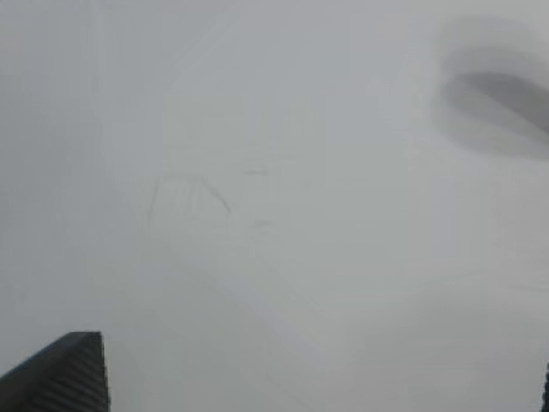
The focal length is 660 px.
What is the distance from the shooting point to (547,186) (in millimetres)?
454

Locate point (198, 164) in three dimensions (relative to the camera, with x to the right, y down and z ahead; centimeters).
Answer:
(-5.5, -3.0, 49.4)

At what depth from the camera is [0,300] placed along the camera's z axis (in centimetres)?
43.5

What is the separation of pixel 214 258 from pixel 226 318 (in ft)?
0.152

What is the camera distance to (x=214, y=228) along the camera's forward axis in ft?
1.497

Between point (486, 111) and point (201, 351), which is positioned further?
point (486, 111)

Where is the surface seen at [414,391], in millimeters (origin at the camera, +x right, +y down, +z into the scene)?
(81, 107, 374)

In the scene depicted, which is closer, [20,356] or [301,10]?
[20,356]

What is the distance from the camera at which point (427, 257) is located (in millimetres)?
427

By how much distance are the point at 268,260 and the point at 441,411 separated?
0.480 feet

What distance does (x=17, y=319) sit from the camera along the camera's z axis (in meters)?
0.426

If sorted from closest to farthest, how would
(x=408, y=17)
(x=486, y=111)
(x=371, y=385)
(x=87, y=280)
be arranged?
(x=371, y=385) → (x=87, y=280) → (x=486, y=111) → (x=408, y=17)

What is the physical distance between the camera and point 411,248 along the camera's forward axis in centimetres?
43.3

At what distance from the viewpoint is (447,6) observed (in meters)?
0.589

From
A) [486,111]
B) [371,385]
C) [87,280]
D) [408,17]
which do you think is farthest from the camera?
[408,17]

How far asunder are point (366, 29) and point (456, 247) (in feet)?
0.780

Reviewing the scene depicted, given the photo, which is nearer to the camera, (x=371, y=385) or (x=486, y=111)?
(x=371, y=385)

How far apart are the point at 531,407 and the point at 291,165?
23.3cm

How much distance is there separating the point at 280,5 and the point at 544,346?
381mm

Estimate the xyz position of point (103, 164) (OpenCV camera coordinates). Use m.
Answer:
(-0.125, -0.030, 0.501)

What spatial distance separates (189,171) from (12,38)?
0.759 feet

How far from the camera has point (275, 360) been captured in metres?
0.393

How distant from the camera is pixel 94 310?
1.393 feet
